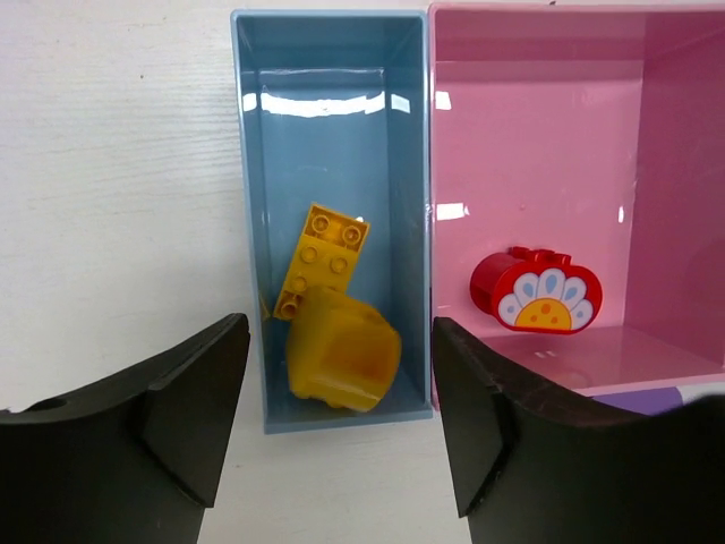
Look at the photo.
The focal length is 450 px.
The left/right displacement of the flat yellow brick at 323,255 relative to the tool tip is 1.1 cm left.
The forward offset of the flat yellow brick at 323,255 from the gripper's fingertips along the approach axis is 6.8 cm.
